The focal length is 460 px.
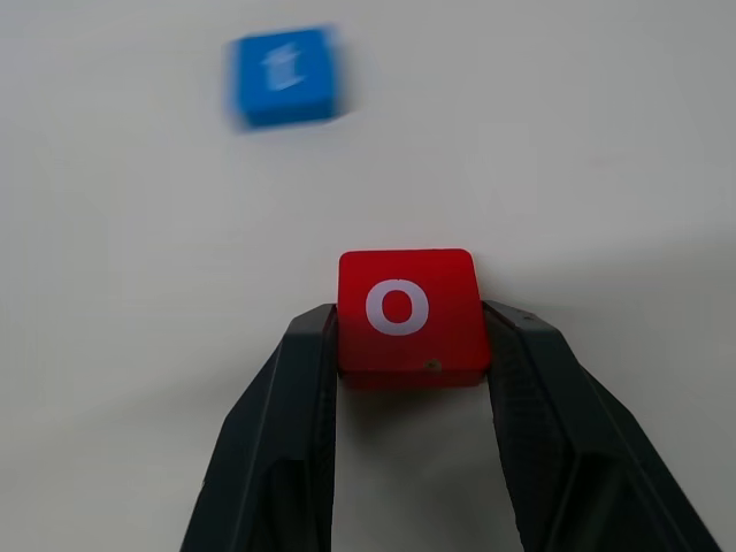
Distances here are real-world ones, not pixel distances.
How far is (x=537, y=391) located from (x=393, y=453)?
0.047m

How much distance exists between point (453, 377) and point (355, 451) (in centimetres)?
3.0

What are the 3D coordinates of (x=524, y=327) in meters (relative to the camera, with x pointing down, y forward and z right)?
(0.009, 0.078, 0.028)

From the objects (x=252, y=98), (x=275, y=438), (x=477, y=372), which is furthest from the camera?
(x=252, y=98)

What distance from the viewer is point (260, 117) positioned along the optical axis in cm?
14.5

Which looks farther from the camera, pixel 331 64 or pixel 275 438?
pixel 331 64

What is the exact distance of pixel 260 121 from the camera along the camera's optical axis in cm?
14.6

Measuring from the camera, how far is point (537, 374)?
0.069 meters

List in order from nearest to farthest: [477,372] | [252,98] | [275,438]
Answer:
1. [275,438]
2. [477,372]
3. [252,98]

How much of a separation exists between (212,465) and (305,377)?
1.7 cm

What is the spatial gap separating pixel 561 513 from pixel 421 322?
4.2 centimetres

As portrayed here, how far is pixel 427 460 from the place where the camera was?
0.101 meters

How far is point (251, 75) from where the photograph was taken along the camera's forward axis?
14.7 cm

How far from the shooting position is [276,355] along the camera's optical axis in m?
0.075

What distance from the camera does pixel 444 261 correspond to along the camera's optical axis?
0.101 metres

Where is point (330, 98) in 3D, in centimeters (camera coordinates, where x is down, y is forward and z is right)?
(-5.7, 14.3, -1.0)

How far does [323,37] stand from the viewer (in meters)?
0.153

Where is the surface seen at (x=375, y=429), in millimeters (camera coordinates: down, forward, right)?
(36, 107, 3)

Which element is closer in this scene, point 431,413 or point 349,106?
point 431,413

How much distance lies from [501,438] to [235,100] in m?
0.124

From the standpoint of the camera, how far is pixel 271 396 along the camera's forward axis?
0.218ft

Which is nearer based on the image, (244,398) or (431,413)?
(244,398)

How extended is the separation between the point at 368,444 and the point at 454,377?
28 mm
